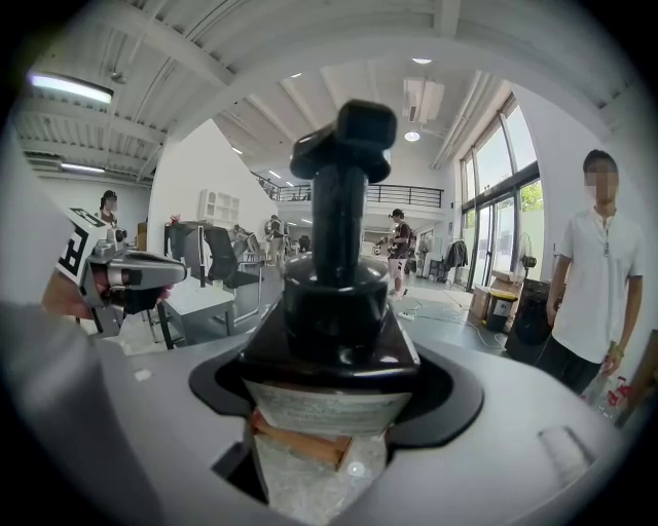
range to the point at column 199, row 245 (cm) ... 186.1
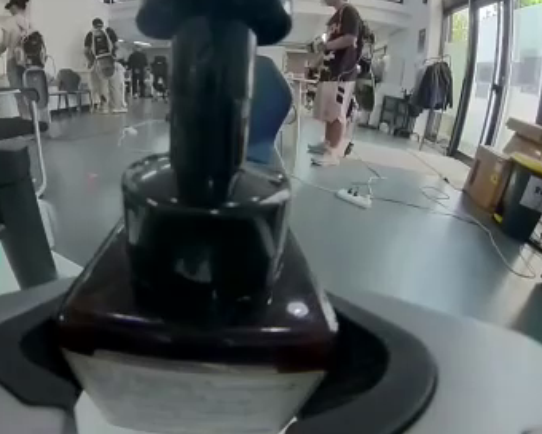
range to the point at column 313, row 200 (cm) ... 163.0
